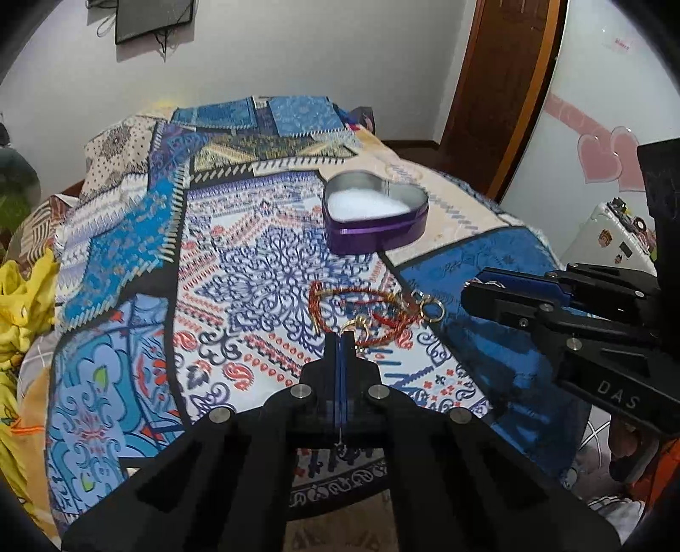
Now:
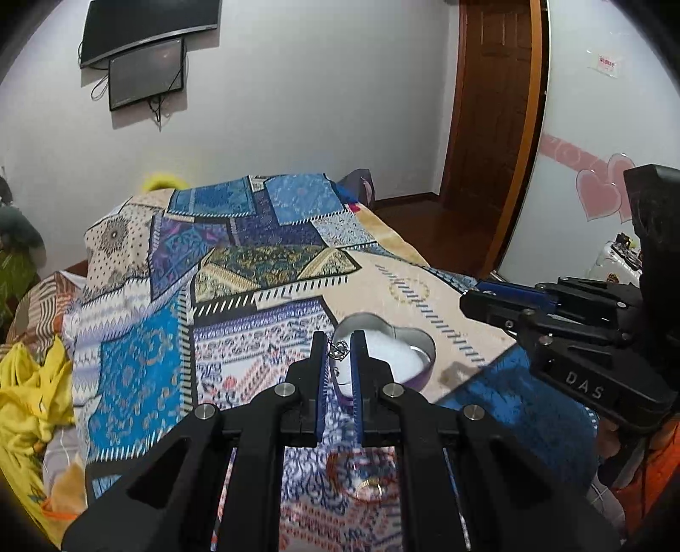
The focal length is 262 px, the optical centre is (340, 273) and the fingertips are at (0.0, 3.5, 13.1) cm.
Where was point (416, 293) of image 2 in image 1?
[410, 175]
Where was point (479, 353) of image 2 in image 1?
[472, 222]
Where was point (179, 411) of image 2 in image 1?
[159, 249]
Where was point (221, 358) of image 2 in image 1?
[212, 212]
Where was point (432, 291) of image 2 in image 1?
[426, 176]
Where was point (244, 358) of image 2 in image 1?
[235, 212]
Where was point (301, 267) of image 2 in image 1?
[300, 148]
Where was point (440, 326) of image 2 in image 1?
[433, 198]
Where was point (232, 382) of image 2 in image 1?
[219, 230]
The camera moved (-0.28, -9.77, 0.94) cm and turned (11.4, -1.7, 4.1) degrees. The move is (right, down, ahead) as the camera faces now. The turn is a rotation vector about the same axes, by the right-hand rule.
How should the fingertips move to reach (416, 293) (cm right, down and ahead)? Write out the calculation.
In image 1: (410, 175)
Lens distortion: too large to triangulate
Depth ≈ 32.9 cm
Right of the camera ≈ 9.9 cm
Down from the camera ≈ 2.6 cm
Offset = (right, down, depth) - fingertips = (9.9, 2.6, 32.9) - (0.0, 3.5, 13.1) = (9.9, -0.9, 19.8) cm
Between the fingers? no
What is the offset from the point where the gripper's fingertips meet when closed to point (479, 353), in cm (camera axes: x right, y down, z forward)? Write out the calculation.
In image 1: (472, 222)
Lens distortion: too large to triangulate
Depth ≈ 23.9 cm
Right of the camera ≈ 14.7 cm
Down from the camera ≈ 8.4 cm
Offset = (right, down, depth) - fingertips = (14.7, 8.4, 23.9) - (0.0, 3.5, 13.1) = (14.7, 4.9, 10.8) cm
Between the fingers? no
